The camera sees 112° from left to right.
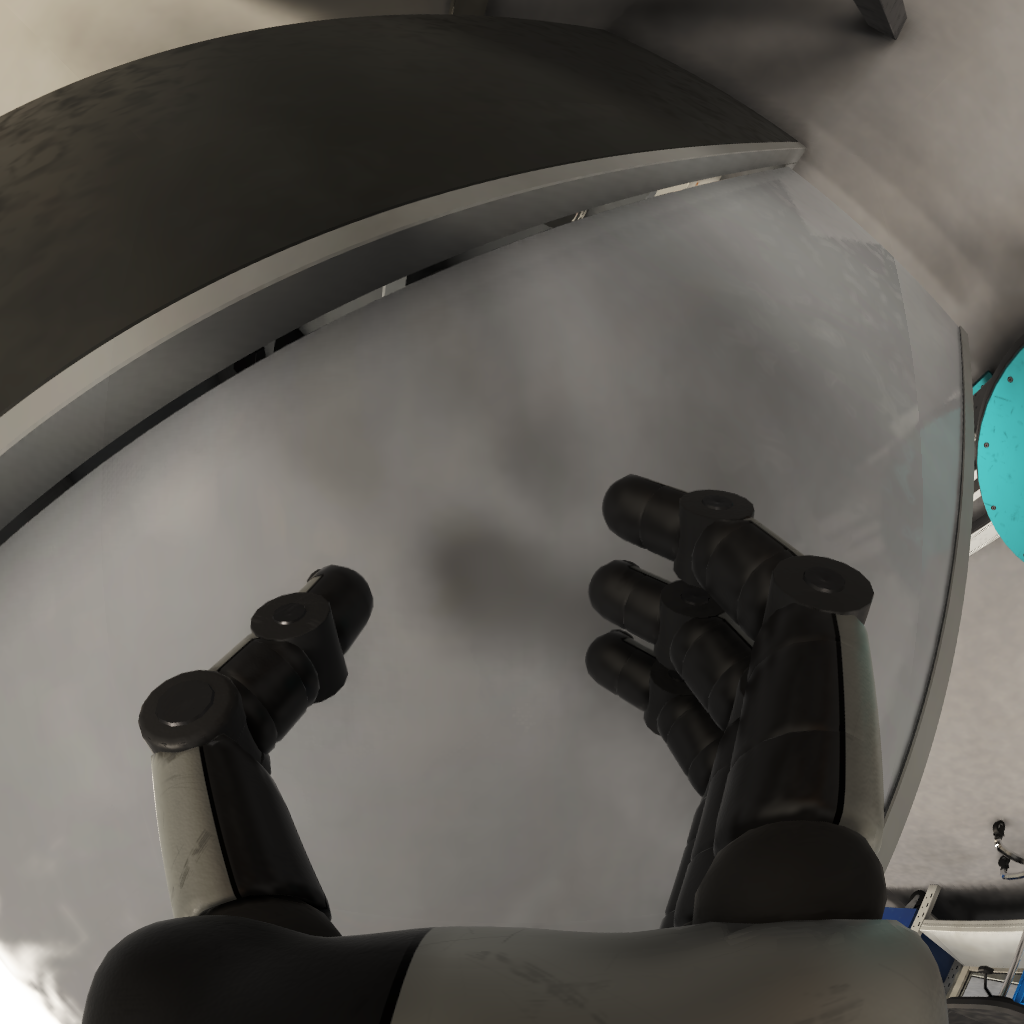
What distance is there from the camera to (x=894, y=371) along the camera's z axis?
1.261ft

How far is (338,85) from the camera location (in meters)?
0.290

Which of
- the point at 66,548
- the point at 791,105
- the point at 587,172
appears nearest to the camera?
the point at 66,548

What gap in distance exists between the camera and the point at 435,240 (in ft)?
0.801

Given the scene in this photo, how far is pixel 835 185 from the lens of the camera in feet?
2.088

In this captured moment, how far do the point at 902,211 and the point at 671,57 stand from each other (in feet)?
1.589

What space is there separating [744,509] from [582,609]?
0.352 ft

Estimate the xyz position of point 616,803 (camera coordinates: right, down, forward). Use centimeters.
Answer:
(3.8, 10.5, 16.6)

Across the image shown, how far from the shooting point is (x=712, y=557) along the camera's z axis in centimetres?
9.2

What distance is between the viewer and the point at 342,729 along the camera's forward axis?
155 mm

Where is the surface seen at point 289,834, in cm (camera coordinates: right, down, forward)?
(-3.4, 4.9, 6.4)

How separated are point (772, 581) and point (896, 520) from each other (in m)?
0.302

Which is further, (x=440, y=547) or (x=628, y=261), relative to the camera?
(x=628, y=261)

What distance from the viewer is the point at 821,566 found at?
7.6 centimetres

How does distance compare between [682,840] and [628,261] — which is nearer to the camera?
[682,840]

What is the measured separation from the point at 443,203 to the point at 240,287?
0.381 feet

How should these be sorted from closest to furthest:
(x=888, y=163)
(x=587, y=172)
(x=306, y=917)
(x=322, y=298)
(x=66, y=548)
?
(x=306, y=917) < (x=66, y=548) < (x=322, y=298) < (x=587, y=172) < (x=888, y=163)

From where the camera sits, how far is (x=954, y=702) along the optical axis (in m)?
0.992

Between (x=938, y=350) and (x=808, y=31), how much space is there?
1.857ft

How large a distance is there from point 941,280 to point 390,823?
1000 mm

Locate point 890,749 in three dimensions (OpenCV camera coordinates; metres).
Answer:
(0.201, 0.126, 0.206)

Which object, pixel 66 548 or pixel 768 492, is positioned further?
pixel 768 492

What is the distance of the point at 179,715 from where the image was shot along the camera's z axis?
76 mm
